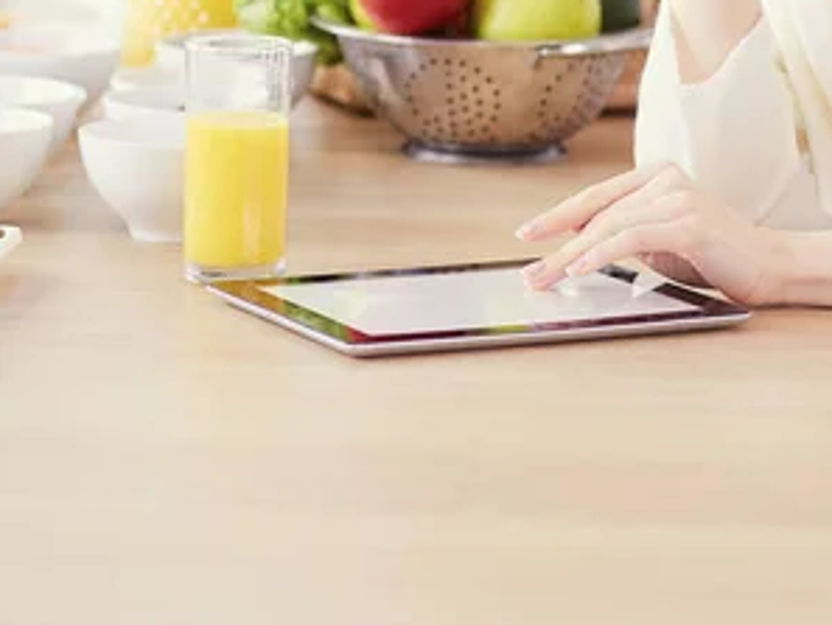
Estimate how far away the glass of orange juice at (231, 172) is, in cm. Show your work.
Edge pixels: (240, 33), (234, 278)
True span ≈ 14.6 cm
Span in pixels = √((240 - 234)² + (278 - 33)²) = 245 px
Focal length ≈ 2400 px
Depth = focal length × true span / span in pixels = 2400 × 14.6 / 245 = 143.0 cm
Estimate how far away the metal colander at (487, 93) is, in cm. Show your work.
Edge pixels: (326, 30), (649, 32)
True span ≈ 24.0 cm
Span in pixels = √((649 - 326)² + (32 - 30)²) = 323 px
Depth = focal length × true span / span in pixels = 2400 × 24.0 / 323 = 178.3 cm
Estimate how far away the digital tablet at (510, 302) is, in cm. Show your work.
Edge pixels: (208, 286), (748, 316)
True span ≈ 30.2 cm
Span in pixels = √((748 - 208)² + (316 - 286)²) = 541 px
Depth = focal length × true span / span in pixels = 2400 × 30.2 / 541 = 134.0 cm
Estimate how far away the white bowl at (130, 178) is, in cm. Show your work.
Edge pixels: (140, 110), (140, 242)
True span ≈ 8.2 cm
Span in pixels = 242 - 110 = 132 px
Depth = focal length × true span / span in pixels = 2400 × 8.2 / 132 = 149.1 cm
